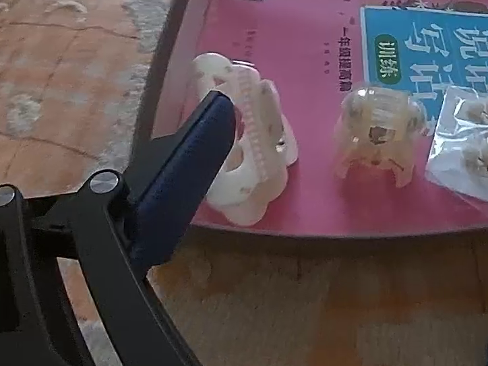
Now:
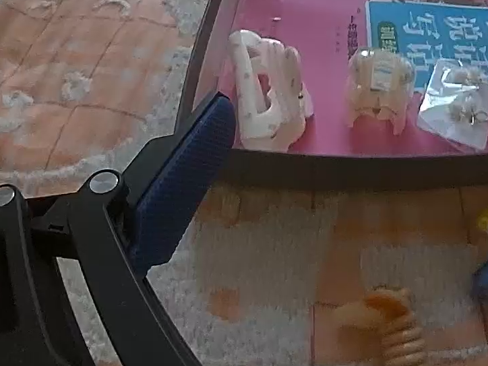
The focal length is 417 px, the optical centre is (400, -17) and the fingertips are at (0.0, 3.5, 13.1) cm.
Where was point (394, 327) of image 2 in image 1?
out of view
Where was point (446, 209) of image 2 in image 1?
[457, 273]
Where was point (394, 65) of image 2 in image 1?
[399, 107]
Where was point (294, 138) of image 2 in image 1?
[274, 195]
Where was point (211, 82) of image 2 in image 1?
[174, 113]
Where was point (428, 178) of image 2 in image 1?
[439, 246]
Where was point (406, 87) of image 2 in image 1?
[413, 135]
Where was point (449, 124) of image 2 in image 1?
[464, 174]
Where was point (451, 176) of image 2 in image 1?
[465, 236]
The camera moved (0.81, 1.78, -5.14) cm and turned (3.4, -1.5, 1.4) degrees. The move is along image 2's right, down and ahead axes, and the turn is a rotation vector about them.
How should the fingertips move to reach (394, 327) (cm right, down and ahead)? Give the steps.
Match in image 1: out of view, so can't triangulate
Depth by eye: about 12.4 cm
Right of the camera: about -0.2 cm
Down from the camera: about 13.8 cm
From the fingertips = (right, down, depth) - fingertips = (-0.2, 13.8, 12.4) - (0.0, 3.5, 13.1) = (-0.2, 10.3, -0.7) cm
If I closed now, would that point be between the fingertips? no
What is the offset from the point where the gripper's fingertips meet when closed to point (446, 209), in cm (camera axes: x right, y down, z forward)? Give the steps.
Match in image 1: (457, 273)
Lens distortion: too large to triangulate
Depth by eye: about 18.8 cm
Right of the camera: about 2.4 cm
Down from the camera: about 11.4 cm
From the fingertips = (right, down, depth) - fingertips = (2.4, 11.4, 18.8) - (0.0, 3.5, 13.1) = (2.4, 7.9, 5.7) cm
If I closed now, would that point be between the fingertips? no
